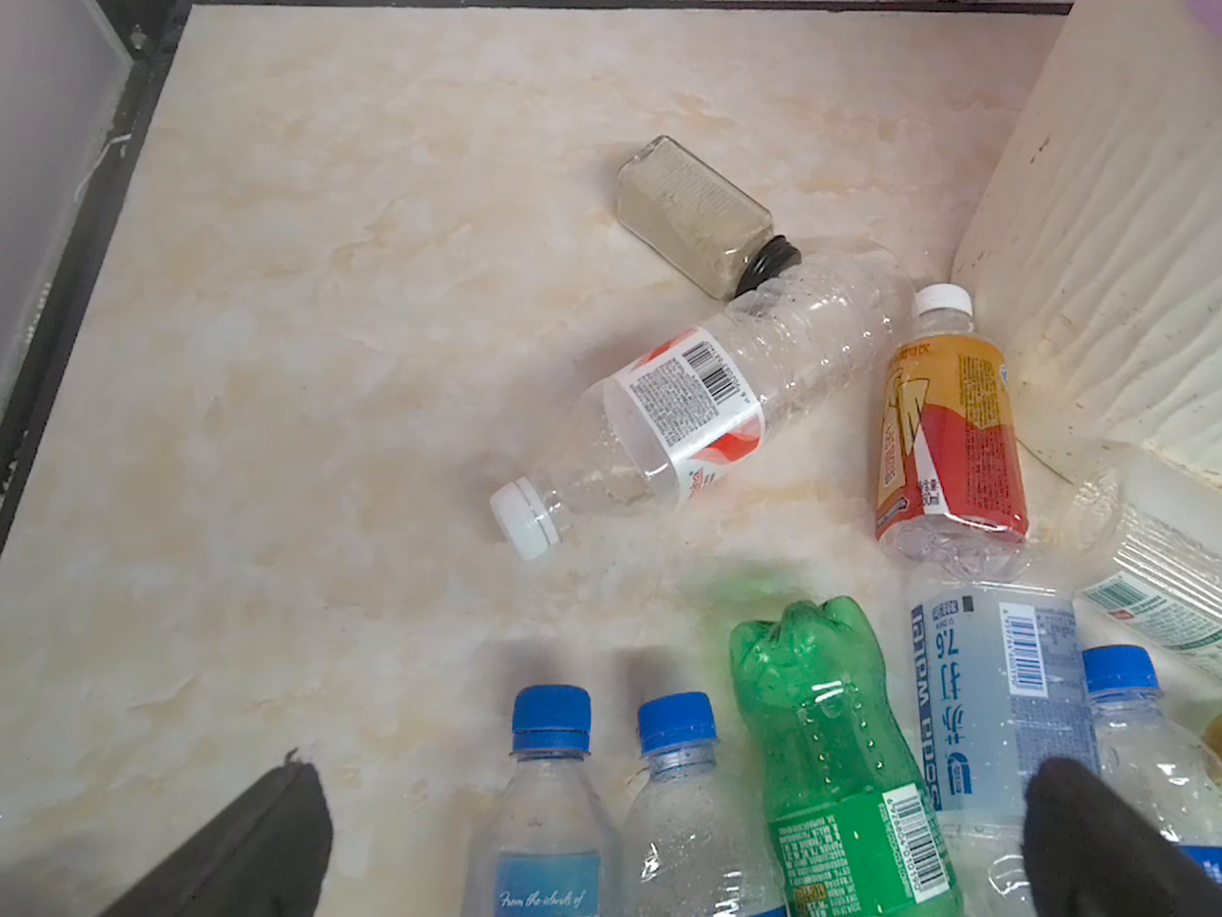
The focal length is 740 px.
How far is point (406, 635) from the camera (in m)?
0.325
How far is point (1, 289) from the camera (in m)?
0.409
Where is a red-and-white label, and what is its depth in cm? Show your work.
Pixel: (688, 387)
Edge pixels: (663, 346), (729, 468)
Size in pixels = √((729 − 663)² + (468 − 346)²) = 139 px
Physical size ≈ 5.9 cm
Distance = focal length × physical size / size in pixels = 740 × 5.9 / 139 = 31.4 cm
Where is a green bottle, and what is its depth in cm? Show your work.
Pixel: (871, 884)
Edge pixels: (782, 865), (935, 828)
Size in pixels = √((935 − 782)² + (865 − 828)²) = 157 px
Physical size ≈ 5.4 cm
Distance = focal length × physical size / size in pixels = 740 × 5.4 / 157 = 25.5 cm
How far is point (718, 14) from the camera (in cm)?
53.7
